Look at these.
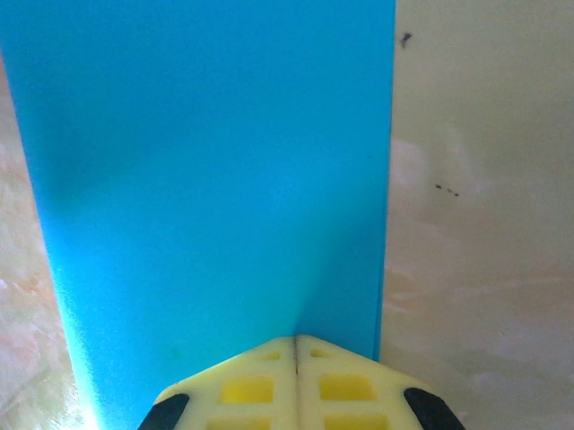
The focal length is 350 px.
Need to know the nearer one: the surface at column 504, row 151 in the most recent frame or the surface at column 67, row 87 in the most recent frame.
surface at column 504, row 151 in the most recent frame
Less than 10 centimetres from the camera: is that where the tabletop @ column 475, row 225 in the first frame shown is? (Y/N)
Y.
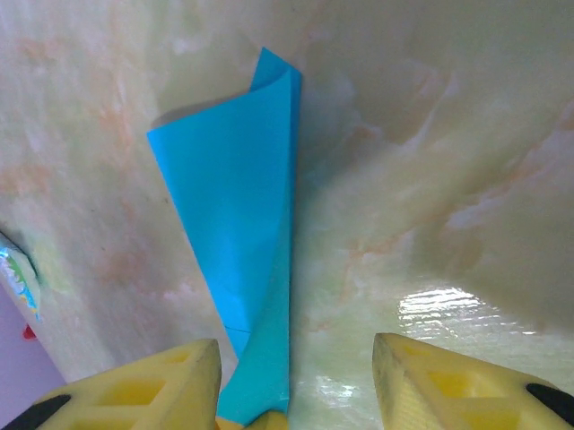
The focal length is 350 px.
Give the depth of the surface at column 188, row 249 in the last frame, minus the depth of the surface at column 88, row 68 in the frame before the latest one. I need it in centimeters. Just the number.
7.8
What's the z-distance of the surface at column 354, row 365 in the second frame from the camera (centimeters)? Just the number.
13.8
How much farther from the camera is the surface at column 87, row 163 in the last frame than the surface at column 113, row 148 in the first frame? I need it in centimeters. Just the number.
10.2
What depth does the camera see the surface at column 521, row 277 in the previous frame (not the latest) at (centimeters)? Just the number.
6.5
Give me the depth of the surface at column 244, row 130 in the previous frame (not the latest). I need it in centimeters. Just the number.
8.0
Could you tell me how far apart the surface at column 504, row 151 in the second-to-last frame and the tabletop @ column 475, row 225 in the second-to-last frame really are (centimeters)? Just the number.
1.4
